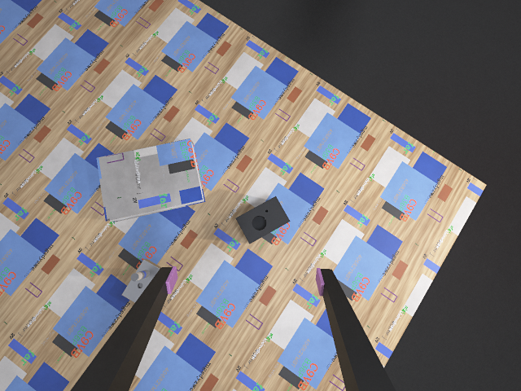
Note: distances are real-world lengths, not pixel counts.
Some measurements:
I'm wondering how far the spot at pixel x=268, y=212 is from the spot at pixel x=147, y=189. 219 millimeters
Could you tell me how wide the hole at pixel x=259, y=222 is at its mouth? 24 millimeters
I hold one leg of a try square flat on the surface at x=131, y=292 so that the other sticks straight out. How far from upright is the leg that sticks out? 0 deg
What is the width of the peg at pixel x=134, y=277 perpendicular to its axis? 13 millimeters
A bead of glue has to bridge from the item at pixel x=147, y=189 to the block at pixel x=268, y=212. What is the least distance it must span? 70 millimeters
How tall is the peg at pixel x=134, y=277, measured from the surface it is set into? 46 millimeters
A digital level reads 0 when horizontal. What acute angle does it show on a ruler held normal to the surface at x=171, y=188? 90 deg
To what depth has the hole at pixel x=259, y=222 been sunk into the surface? 16 millimeters
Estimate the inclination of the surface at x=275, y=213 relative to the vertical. 90 deg
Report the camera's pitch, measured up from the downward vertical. 9 deg
